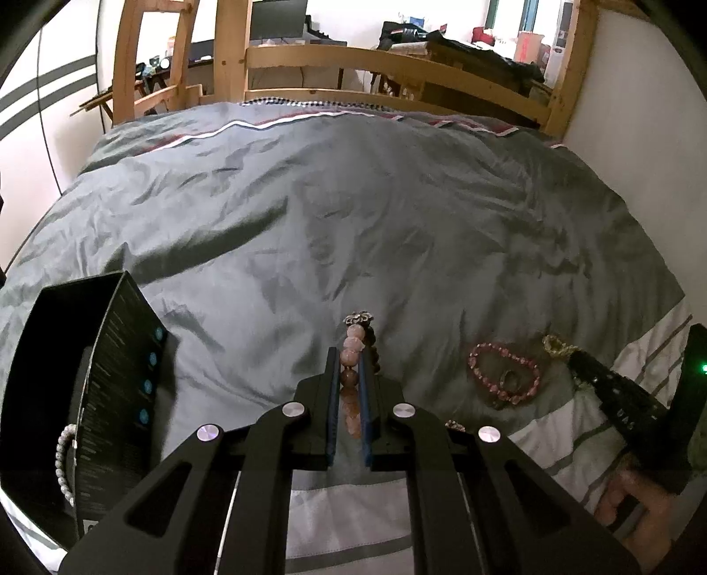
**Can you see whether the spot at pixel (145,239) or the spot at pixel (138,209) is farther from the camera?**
the spot at pixel (138,209)

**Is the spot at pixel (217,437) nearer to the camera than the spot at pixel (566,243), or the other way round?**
the spot at pixel (217,437)

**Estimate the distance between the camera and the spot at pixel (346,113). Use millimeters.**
411 millimeters

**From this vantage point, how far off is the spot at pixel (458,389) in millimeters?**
181 millimeters

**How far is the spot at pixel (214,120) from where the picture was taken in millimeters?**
371 millimeters

